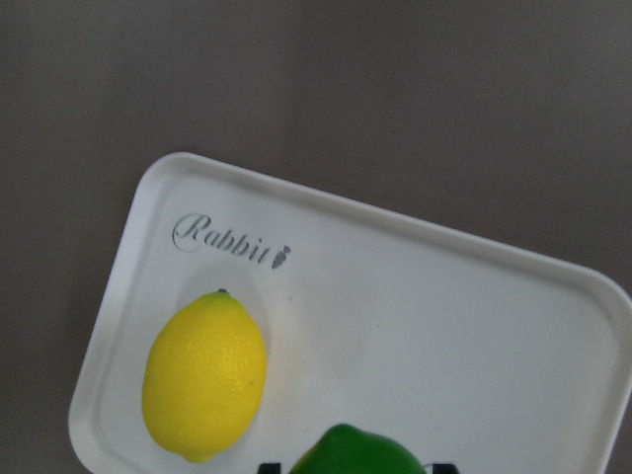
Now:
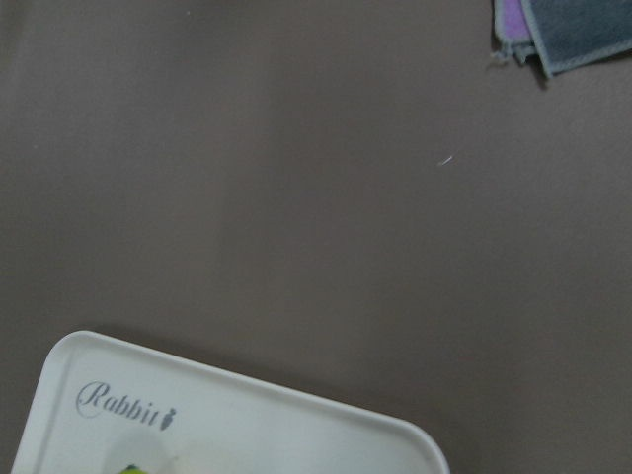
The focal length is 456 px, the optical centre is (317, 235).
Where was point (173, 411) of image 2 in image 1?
[287, 249]
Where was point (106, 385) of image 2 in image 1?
[206, 218]
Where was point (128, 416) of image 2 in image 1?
[233, 252]
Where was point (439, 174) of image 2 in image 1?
out of view
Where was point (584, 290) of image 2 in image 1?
out of view
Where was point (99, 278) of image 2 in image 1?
[197, 100]
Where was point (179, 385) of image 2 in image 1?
[294, 220]
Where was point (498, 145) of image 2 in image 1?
out of view
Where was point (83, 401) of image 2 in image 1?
[180, 234]
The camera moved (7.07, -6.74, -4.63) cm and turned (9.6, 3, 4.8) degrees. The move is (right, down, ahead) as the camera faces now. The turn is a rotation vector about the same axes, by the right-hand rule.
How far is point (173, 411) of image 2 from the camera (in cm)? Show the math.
In image 1: (287, 249)
Lens distortion: small
With the camera's turn undone = (287, 249) rotated by (-9.6, -3, -4.8) degrees = (267, 330)
Disparity in x = 267 − 173 = 94 px
Pixels from centre = 267 − 317 = -50 px
Depth = (focal length × move right − pixels from centre × move ahead) / disparity = (456 × 7.07 − (-50) × (-4.63)) / 94 = (3223.92 − 231.5) / 94 = 2992.42 / 94 = 31.8 cm
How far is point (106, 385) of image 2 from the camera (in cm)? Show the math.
In image 1: (206, 218)
Lens distortion: small
With the camera's turn undone = (206, 218) rotated by (-9.6, -3, -4.8) degrees = (181, 306)
Disparity in y = 306 − 385 = -79 px
Pixels from centre = 306 − 235 = 71 px
Depth = (focal length × move down − pixels from centre × move ahead) / disparity = (456 × (-6.74) − 71 × (-4.63)) / (-79) = (-3073.44 − (-328.73)) / (-79) = -2744.71 / (-79) = 34.7 cm
